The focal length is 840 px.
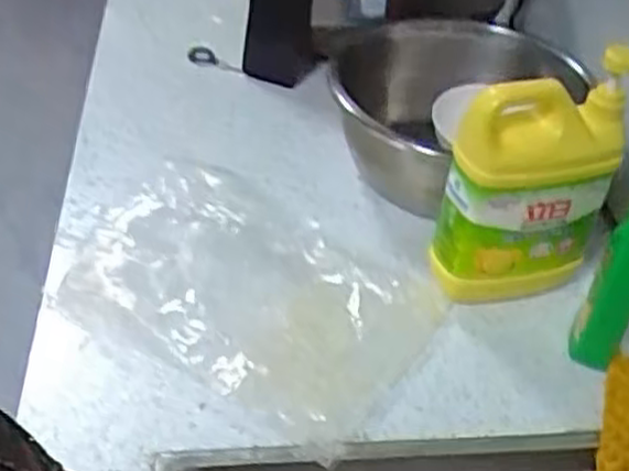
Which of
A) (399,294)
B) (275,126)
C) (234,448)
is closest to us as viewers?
(234,448)

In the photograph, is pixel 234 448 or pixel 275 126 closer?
pixel 234 448

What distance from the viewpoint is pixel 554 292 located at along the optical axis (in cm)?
72.2

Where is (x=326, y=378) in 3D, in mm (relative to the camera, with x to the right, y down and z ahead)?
(9, 109, 644)

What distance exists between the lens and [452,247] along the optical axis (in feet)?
2.241

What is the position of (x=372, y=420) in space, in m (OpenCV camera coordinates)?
(0.044, 0.140, 0.631)

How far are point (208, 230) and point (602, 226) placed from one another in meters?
0.334

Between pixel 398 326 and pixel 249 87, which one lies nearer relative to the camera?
pixel 398 326

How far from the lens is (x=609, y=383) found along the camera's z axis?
65.9 cm

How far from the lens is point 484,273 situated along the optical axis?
68.6 centimetres

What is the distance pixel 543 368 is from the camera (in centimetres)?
69.3

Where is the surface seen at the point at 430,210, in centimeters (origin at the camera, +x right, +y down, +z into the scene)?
(10.2, -2.2, 74.0)

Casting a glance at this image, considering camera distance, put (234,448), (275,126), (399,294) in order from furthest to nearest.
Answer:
1. (275,126)
2. (399,294)
3. (234,448)

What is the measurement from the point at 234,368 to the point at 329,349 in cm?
7.6

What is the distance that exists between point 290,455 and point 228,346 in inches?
3.92

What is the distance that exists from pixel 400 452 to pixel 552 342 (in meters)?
0.167

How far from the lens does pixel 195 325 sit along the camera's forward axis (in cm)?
68.1

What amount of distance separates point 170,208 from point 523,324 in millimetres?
323

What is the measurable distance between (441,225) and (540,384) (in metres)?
0.154

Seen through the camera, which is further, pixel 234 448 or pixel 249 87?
pixel 249 87

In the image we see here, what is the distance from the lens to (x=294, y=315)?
68.2cm

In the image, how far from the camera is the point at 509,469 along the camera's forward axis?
639 mm

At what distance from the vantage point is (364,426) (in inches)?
24.78
